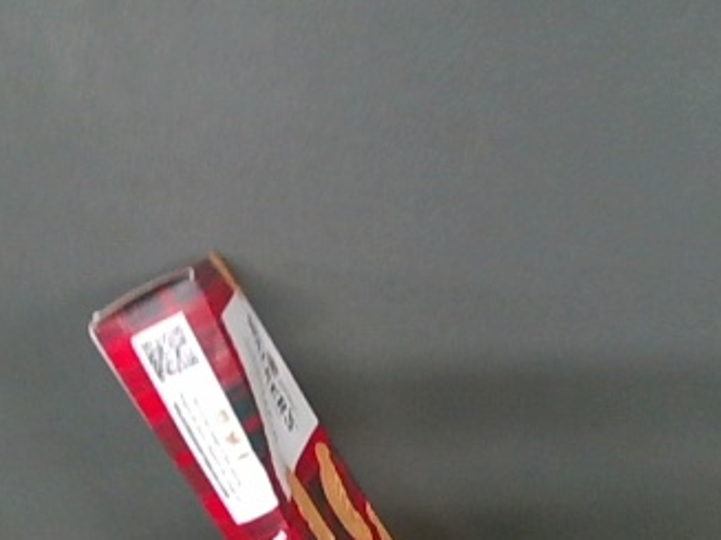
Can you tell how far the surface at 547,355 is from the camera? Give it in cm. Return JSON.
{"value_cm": 39.5}
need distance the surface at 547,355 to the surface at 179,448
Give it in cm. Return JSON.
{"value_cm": 18.6}
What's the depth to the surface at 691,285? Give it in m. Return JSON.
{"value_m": 0.396}
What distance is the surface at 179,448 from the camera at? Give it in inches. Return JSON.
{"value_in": 11.1}
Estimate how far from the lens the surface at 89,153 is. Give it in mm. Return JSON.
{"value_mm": 375}
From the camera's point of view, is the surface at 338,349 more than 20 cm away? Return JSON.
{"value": true}
